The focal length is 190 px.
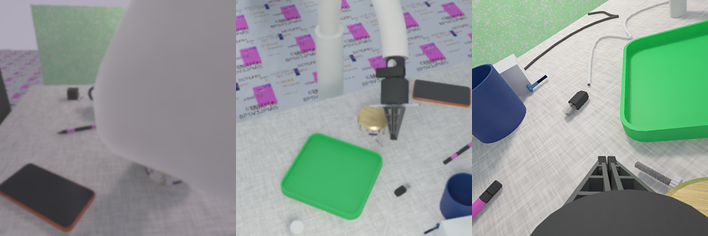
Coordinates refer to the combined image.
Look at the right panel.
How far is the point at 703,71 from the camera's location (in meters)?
0.22

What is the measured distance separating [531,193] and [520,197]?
0.47 inches

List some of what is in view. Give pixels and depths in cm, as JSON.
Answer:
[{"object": "bolt", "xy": [659, 176], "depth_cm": 14.8}, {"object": "plug", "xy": [576, 103], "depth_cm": 24.4}, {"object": "tray", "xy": [667, 85], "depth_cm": 22.2}, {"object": "mug", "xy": [493, 105], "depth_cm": 23.9}]

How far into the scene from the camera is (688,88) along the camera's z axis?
0.680 feet

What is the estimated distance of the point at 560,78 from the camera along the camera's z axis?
1.067ft

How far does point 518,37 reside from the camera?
641 millimetres

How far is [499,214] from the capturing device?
186 millimetres

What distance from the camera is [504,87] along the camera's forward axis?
0.841ft

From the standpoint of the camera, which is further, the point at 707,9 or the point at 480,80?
the point at 707,9

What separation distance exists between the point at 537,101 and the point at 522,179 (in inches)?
5.29

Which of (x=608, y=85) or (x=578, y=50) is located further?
(x=578, y=50)

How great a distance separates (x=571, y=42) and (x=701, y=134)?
1.113ft

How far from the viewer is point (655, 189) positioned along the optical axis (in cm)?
15.2

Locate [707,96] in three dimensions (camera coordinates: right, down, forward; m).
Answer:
(0.120, -0.022, 0.192)

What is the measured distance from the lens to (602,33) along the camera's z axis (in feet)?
1.29

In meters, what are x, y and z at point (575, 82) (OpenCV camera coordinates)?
(-0.024, -0.056, 0.301)

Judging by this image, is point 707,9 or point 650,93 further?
point 707,9

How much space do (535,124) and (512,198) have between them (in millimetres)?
102
